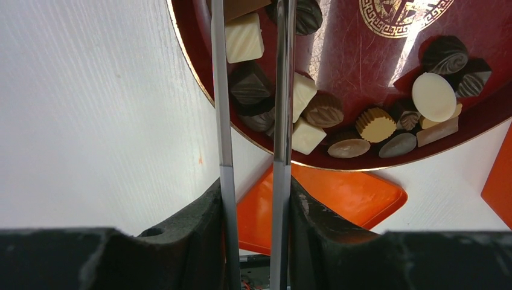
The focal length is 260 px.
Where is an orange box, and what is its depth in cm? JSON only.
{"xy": [363, 197], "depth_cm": 31.7}
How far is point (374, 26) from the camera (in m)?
0.181
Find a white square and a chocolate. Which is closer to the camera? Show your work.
White square: pixel (308, 136), depth ≈ 22.1 cm
Chocolate: pixel (445, 55), depth ≈ 18.6 cm
Compare the depths: 18.6 < 22.1
Closer: chocolate
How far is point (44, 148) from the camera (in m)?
0.226
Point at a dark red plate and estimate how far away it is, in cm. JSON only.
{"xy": [360, 54], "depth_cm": 19.4}
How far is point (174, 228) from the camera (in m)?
0.076
